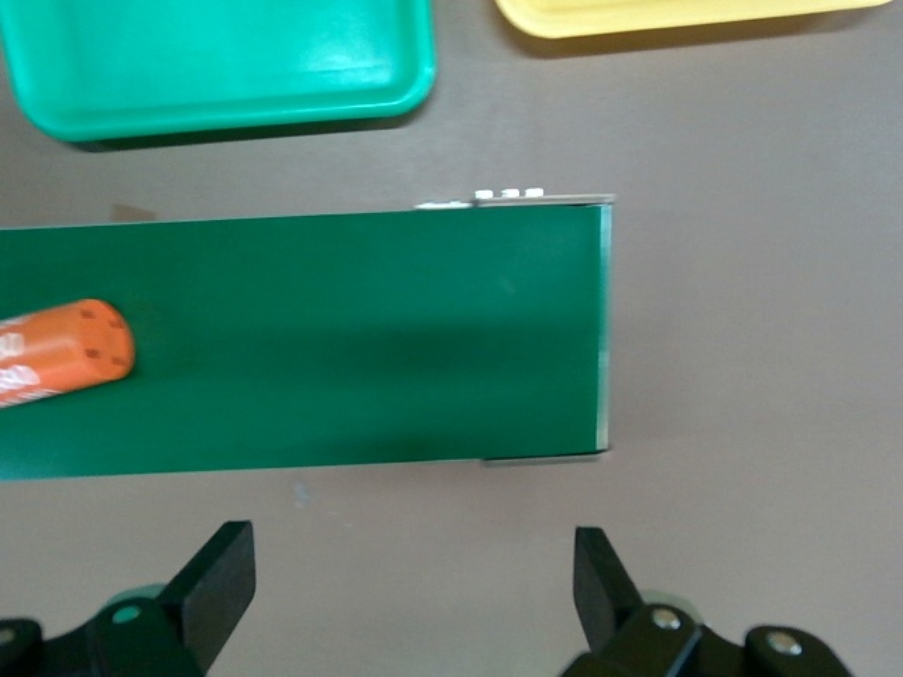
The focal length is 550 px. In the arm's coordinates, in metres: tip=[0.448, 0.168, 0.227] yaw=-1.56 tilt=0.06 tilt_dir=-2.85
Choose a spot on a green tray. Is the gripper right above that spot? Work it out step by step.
Green tray: pixel (405, 334)
Going straight down, the gripper lands at: (429, 393)
Gap right in the image ≈ -0.014 m
Gap up in the image ≈ 0.036 m
Image right, in the arm's axes = (cos(yaw), sin(yaw)) = (cos(-1.56), sin(-1.56)) = (0.011, -1.000)
Image up, in the arm's axes = (-sin(yaw), cos(yaw)) = (1.000, 0.011)
Move = gap right · image right + gap up · image up = -0.014 · (0.011, -1.000) + 0.036 · (1.000, 0.011) = (0.036, 0.014) m
Target = tip + move = (0.448, 0.168) + (0.036, 0.014) = (0.484, 0.182) m
Length of the move = √(0.036² + 0.014²) = 0.039 m
Lined up (within 0.02 m)? 0.039 ≥ 0.02, so no
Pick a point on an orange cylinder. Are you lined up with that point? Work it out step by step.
Orange cylinder: pixel (74, 346)
Going straight down, the gripper lands at: (429, 393)
Gap right in the image ≈ -0.182 m
Gap up in the image ≈ 0.038 m
Image right, in the arm's axes = (cos(yaw), sin(yaw)) = (cos(-1.56), sin(-1.56)) = (0.011, -1.000)
Image up, in the arm's axes = (-sin(yaw), cos(yaw)) = (1.000, 0.011)
Move = gap right · image right + gap up · image up = -0.182 · (0.011, -1.000) + 0.038 · (1.000, 0.011) = (0.036, 0.182) m
Target = tip + move = (0.448, 0.168) + (0.036, 0.182) = (0.484, 0.350) m
Length of the move = √(0.036² + 0.182²) = 0.186 m
Lined up (within 0.02 m)? 0.186 ≥ 0.02, so no
